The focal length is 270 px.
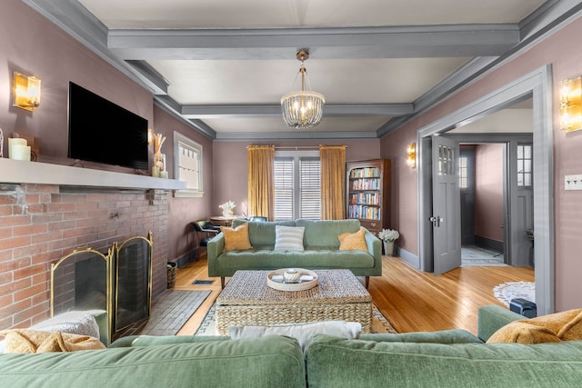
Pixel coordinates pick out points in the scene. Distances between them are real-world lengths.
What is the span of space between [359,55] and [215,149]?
4523mm

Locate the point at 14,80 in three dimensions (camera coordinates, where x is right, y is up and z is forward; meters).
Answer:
(-1.77, 0.73, 1.71)

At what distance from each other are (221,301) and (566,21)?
136 inches

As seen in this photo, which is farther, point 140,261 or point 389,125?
point 389,125

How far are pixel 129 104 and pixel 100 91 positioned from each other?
43cm

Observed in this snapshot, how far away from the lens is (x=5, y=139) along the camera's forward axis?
1.67 meters

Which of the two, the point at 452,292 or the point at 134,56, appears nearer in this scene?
the point at 134,56

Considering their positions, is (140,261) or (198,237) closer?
(140,261)

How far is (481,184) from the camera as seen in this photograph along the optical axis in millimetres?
6184

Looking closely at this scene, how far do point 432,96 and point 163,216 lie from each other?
4.04 m

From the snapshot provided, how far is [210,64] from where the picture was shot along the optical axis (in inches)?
118

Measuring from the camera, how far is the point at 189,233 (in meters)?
4.92

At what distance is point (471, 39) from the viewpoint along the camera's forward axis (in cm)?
234

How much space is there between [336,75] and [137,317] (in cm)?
345

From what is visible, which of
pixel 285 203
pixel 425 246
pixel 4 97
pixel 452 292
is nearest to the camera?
pixel 4 97

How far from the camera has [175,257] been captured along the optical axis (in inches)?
172

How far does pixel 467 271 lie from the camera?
14.2ft

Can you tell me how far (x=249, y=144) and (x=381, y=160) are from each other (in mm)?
2987

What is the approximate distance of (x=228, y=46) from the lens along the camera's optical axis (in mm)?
2404

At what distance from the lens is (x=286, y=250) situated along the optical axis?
367cm

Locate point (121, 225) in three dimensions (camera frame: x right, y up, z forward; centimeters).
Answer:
(-169, -32, 265)

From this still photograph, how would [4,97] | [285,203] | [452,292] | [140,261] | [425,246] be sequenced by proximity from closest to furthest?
[4,97] → [140,261] → [452,292] → [425,246] → [285,203]

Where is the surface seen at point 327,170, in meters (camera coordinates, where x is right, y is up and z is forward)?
(0.86, 0.55, 6.22)
